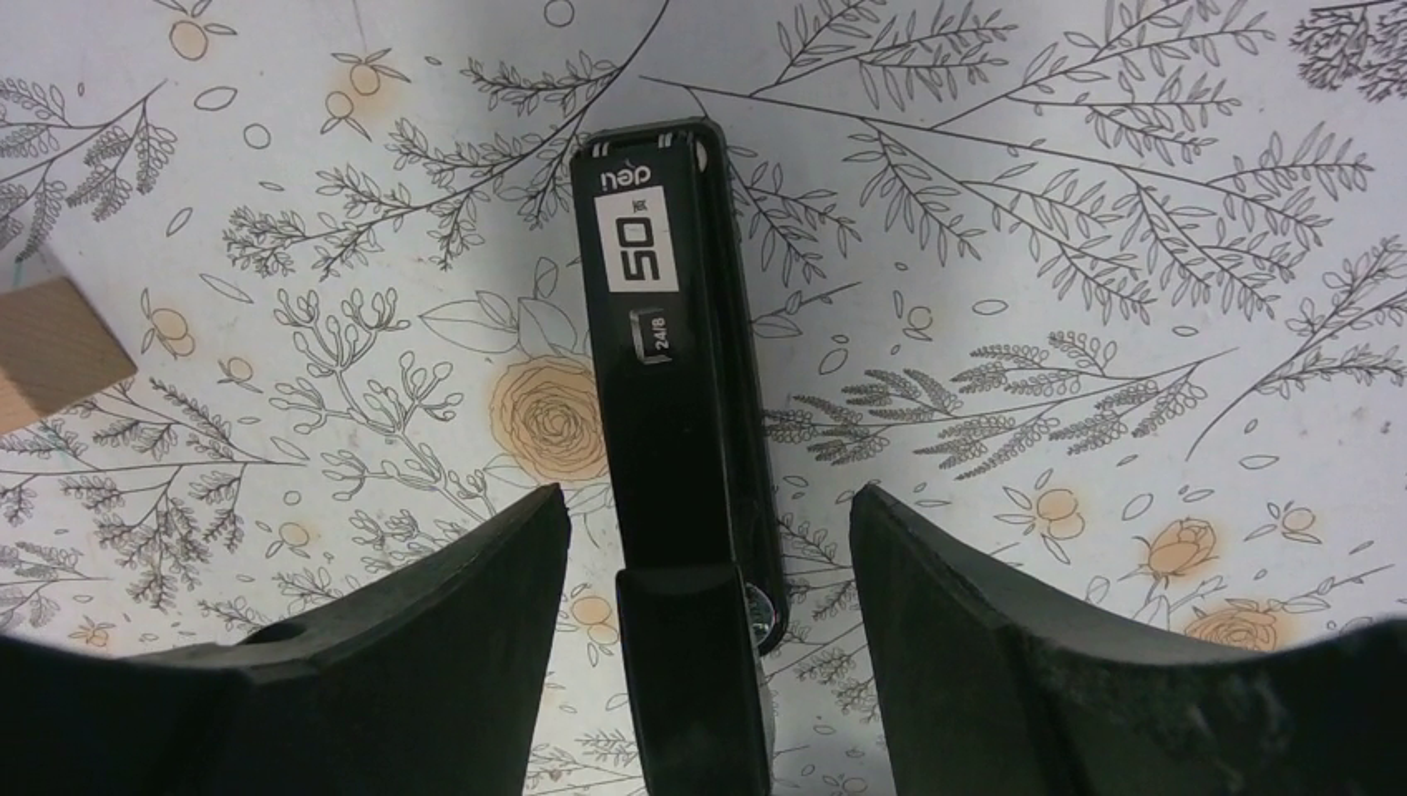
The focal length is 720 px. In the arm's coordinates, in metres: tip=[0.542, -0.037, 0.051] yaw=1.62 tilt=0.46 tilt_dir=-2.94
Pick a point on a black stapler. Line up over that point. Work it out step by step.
Black stapler: pixel (701, 589)
Where the gripper would land: (706, 494)
Offset right in the picture ≈ 0.000 m
Offset up in the picture ≈ -0.013 m
Picture right, in the arm's axes = (cos(yaw), sin(yaw)) = (cos(1.62), sin(1.62)) = (-0.049, 0.999)
Picture up, in the arm's axes = (-sin(yaw), cos(yaw)) = (-0.999, -0.049)
Move = offset right × picture right + offset up × picture up = 0.000 × (-0.049, 0.999) + (-0.013) × (-0.999, -0.049) = (0.013, 0.001) m
Goal = tip + move = (0.542, -0.037) + (0.013, 0.001) = (0.555, -0.036) m
Length of the move = √(0.013² + 0.001²) = 0.013 m
Lined up to begin with (within 0.02 m)? 0.013 < 0.02, so yes
